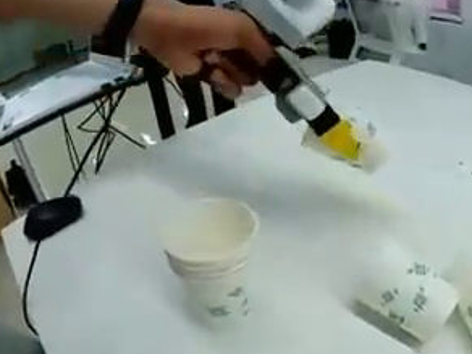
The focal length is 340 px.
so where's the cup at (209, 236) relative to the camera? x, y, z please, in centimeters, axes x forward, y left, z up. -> (25.5, 0.9, -2.2)
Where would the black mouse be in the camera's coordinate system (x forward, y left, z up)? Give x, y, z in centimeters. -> (44.5, 25.1, -1.4)
